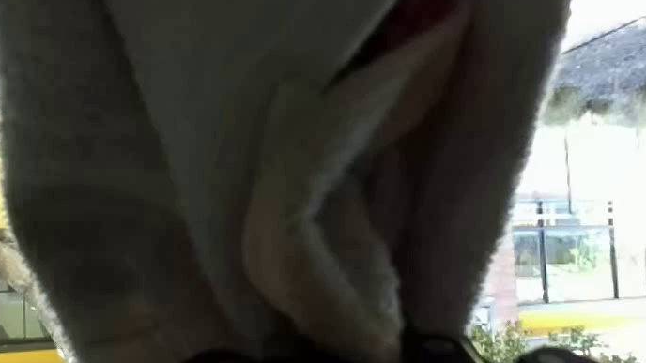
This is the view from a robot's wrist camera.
Q: Can you tell how far pixel (438, 271) is from the camera, in inches? Tell me briefly.
A: 6 inches from the camera.
Q: How far is pixel (338, 277) from me, looking through this camera, in inches? Tell me briefly.
A: It's roughly 5 inches from the lens.
Q: From where this photo was taken, how far away is pixel (394, 349), in inches? Tell me briefly.
A: I'd estimate 5 inches.
Q: From this vantage point, how far off is pixel (275, 347), in inches? Tell me briefly.
A: Around 5 inches.
Q: Tell me the distance from the viewpoint to pixel (419, 318). Answer in inches. Tell me briefly.
A: About 6 inches from the camera.
